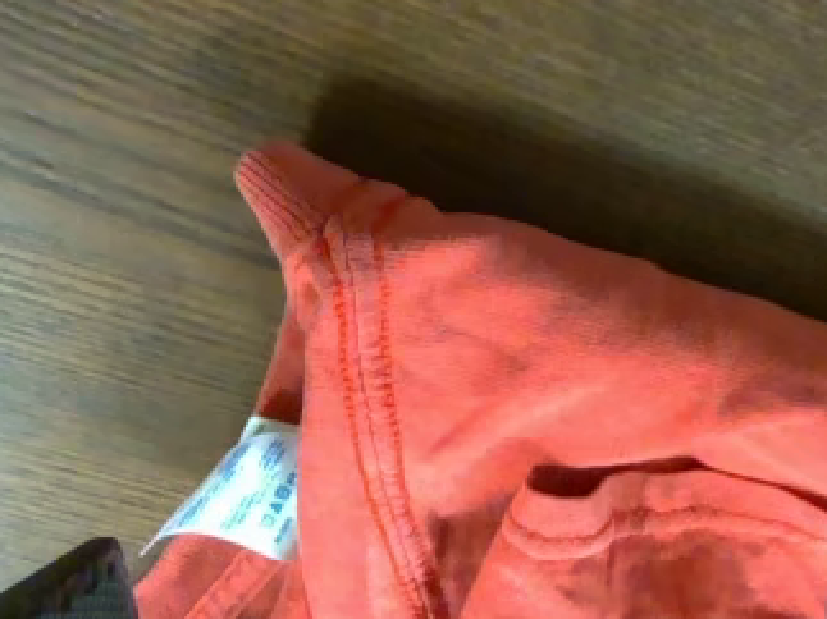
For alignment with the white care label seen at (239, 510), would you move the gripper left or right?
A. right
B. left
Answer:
B
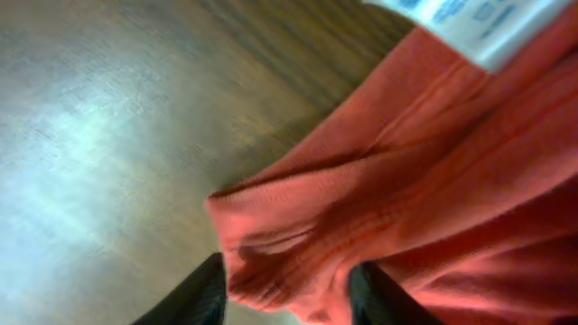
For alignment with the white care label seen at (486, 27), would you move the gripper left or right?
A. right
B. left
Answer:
A
